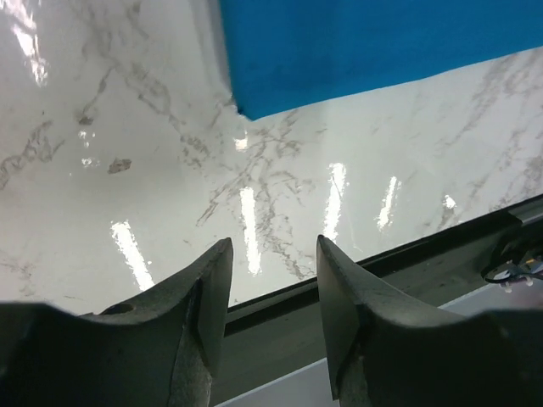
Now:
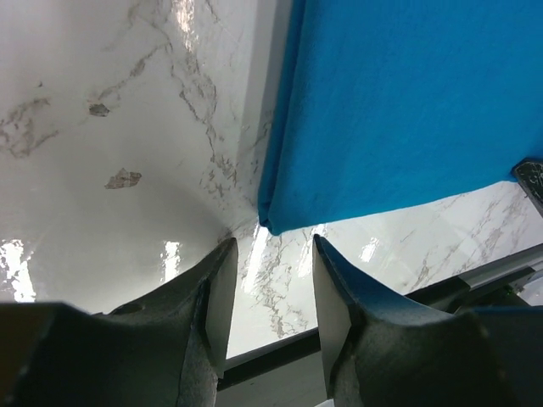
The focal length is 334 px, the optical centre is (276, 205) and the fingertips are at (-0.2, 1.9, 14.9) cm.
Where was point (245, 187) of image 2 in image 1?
[218, 157]
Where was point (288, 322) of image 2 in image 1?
[303, 265]
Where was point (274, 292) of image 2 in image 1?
[279, 239]
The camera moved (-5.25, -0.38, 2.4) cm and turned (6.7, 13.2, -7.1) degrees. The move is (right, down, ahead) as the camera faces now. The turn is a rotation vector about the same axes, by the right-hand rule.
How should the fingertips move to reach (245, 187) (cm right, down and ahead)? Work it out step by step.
In image 1: (218, 157)
Lens distortion: small
With the camera's turn undone = (218, 157) rotated by (-6.7, -13.2, 7.1) degrees = (140, 182)
Disparity in x = 140 − 245 = -105 px
Pixels from centre = 140 − 276 = -136 px
Depth = (focal length × move right − pixels from centre × move ahead) ÷ disparity = (334 × (-5.25) − (-136) × 2.4) ÷ (-105) = (-1753.5 − (-326.4)) ÷ (-105) = -1427.1 ÷ (-105) = 13.6 cm
Right of the camera = (x − centre x) × depth ÷ focal length = (245 − 276) × 13.6 ÷ 334 = -1.3 cm
Down from the camera = (y − centre y) × depth ÷ focal length = (187 − 205) × 13.6 ÷ 334 = -0.7 cm
Offset = (right, down, depth) − fingertips = (-1.3, -0.7, 13.6) − (-0.2, 1.9, 14.9) = (-1.1, -2.6, -1.3) cm
Would closing now pinch that exact spot? no
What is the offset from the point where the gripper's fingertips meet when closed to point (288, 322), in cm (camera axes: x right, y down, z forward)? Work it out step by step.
In image 1: (303, 265)
Lens distortion: small
With the camera's turn undone = (303, 265) rotated by (-6.7, -13.2, 7.1) degrees = (215, 305)
Disparity in x = 215 − 288 = -73 px
Pixels from centre = 215 − 276 = -61 px
Depth = (focal length × move right − pixels from centre × move ahead) ÷ disparity = (334 × (-5.25) − (-61) × 2.4) ÷ (-73) = (-1753.5 − (-146.4)) ÷ (-73) = -1607.1 ÷ (-73) = 22.0 cm
Right of the camera = (x − centre x) × depth ÷ focal length = (288 − 276) × 22.0 ÷ 334 = 0.8 cm
Down from the camera = (y − centre y) × depth ÷ focal length = (322 − 205) × 22.0 ÷ 334 = 7.7 cm
Offset = (right, down, depth) − fingertips = (0.8, 7.7, 22.0) − (-0.2, 1.9, 14.9) = (1.0, 5.8, 7.1) cm
Would closing now pinch that exact spot? no
